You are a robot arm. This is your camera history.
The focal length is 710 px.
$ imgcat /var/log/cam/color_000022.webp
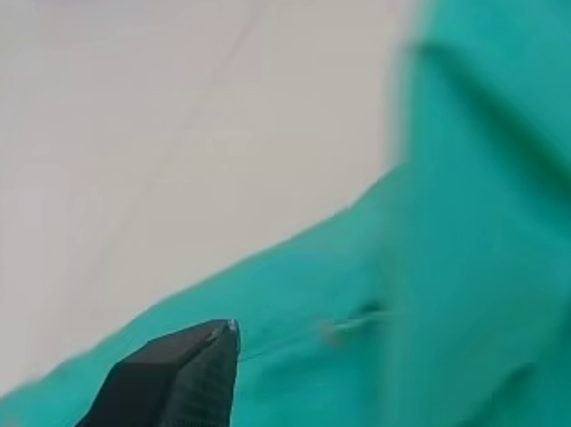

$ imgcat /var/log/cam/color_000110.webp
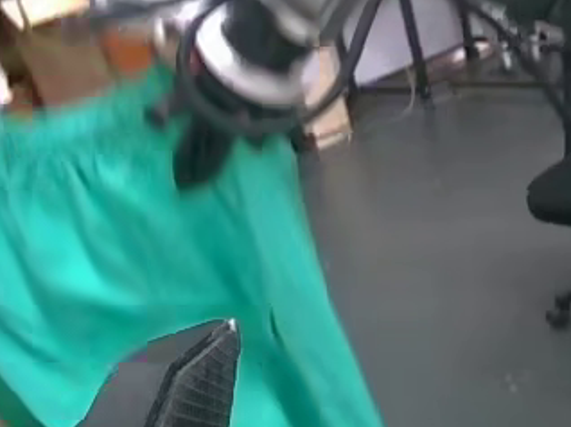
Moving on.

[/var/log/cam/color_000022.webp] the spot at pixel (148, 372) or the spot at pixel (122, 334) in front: The spot at pixel (148, 372)
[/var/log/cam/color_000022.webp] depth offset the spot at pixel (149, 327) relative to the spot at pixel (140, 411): 0.167 m
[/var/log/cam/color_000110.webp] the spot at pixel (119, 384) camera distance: 0.082 m
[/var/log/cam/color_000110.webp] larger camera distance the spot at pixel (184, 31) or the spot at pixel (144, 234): The spot at pixel (144, 234)
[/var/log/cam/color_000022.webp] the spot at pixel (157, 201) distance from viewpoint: 0.303 m
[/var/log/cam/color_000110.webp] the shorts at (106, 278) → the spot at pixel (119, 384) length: 0.348 m
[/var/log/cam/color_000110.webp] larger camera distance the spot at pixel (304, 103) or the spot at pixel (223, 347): The spot at pixel (304, 103)
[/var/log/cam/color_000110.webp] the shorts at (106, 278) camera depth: 0.420 m
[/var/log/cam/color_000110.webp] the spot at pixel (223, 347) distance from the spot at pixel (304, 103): 0.295 m
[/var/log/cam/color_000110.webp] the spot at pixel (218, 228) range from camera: 0.414 m
